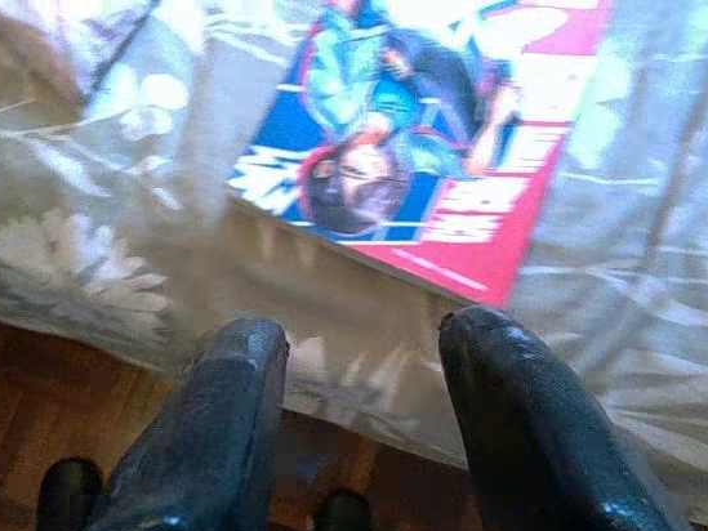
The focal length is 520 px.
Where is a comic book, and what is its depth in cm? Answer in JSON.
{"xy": [408, 141], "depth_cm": 26.5}
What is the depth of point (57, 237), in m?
0.284
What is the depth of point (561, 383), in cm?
6.9
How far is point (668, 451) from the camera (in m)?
0.290
